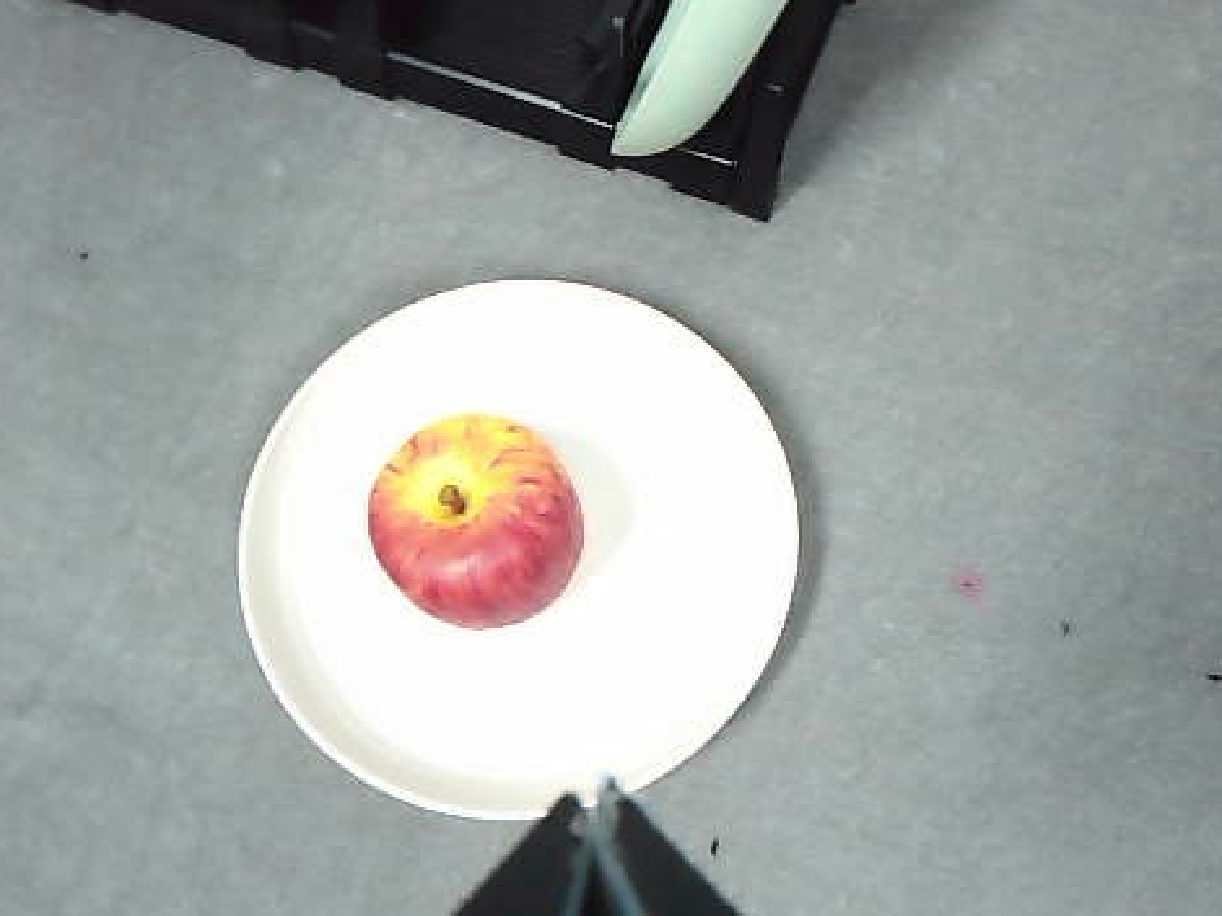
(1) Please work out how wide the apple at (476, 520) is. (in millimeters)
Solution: 68 mm
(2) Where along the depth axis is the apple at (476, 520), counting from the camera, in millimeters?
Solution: 384 mm
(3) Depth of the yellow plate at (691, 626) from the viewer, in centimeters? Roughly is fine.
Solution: 43 cm
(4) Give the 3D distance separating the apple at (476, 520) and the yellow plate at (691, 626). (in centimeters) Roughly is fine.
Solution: 10 cm
